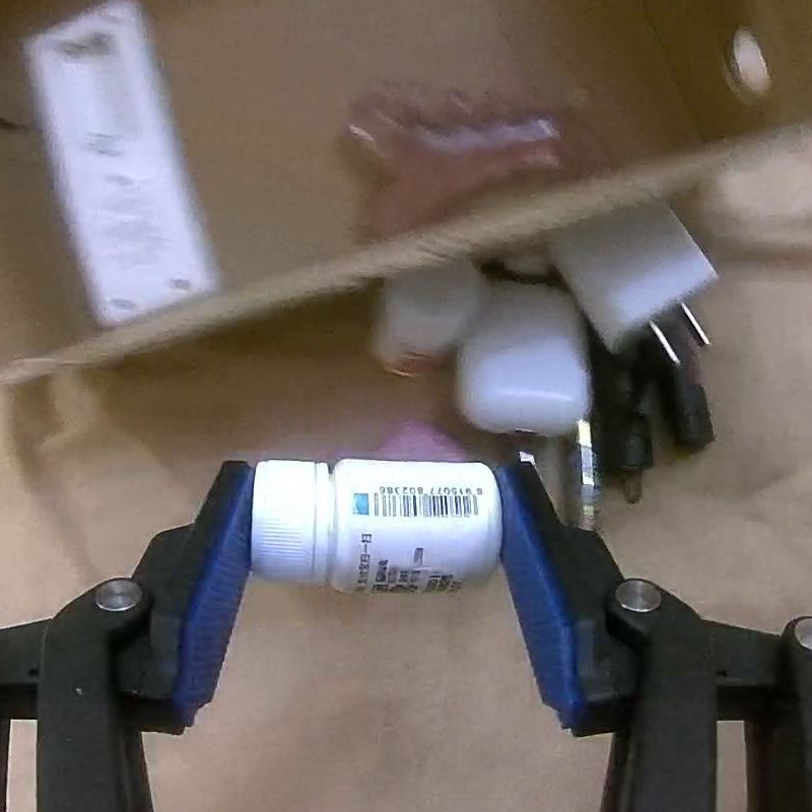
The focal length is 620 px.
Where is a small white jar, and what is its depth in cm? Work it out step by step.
Position in the image: (424, 313)
Edges: (372, 336), (487, 292)
Apparent span = sqrt((487 - 372)^2 + (336 - 292)^2) = 123 px
True span ≈ 4.1 cm
Depth = focal length * true span / apparent span = 620 * 4.1 / 123 = 20.7 cm
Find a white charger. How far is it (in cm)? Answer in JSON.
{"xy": [627, 260], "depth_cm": 20.0}
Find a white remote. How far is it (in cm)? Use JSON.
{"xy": [120, 170], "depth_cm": 22.7}
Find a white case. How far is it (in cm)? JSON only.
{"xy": [521, 373], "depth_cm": 19.8}
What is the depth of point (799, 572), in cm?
18.3
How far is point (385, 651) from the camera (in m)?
0.187
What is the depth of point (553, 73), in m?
0.237
